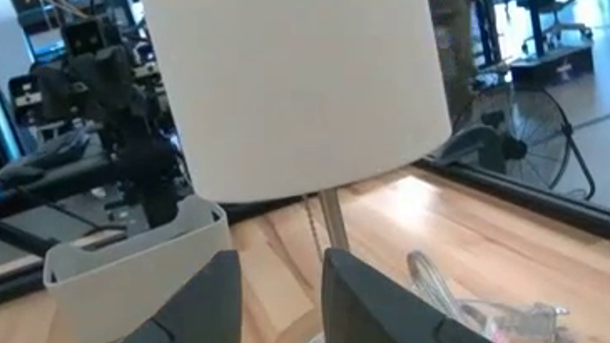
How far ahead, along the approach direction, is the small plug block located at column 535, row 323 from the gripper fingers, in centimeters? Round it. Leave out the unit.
21
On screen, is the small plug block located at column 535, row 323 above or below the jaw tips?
below
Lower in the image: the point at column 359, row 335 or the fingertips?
the point at column 359, row 335
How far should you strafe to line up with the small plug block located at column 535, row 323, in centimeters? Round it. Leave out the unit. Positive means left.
-19
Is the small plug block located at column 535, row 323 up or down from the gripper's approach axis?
down
